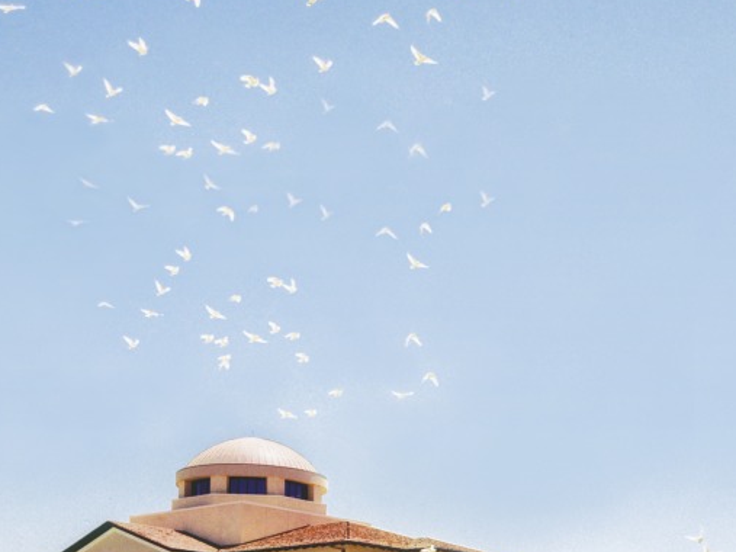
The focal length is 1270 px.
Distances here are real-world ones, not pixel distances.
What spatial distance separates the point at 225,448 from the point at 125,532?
850 cm

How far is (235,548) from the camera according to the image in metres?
67.0

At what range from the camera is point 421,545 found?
64.5 metres

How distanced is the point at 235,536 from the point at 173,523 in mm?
5249

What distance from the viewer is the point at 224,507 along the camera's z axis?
228 ft

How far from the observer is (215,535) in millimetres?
69269

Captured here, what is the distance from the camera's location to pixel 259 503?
7045cm

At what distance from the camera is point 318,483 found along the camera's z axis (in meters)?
74.4

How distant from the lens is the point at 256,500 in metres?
70.8

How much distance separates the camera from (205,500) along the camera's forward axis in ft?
234

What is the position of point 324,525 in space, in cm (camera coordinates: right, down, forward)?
(-230, 1321, 6747)

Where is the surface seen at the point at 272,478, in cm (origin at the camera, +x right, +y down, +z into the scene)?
(-542, 1148, 7218)

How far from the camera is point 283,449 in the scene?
7485 centimetres

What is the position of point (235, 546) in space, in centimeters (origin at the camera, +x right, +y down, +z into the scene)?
(-698, 1435, 6754)
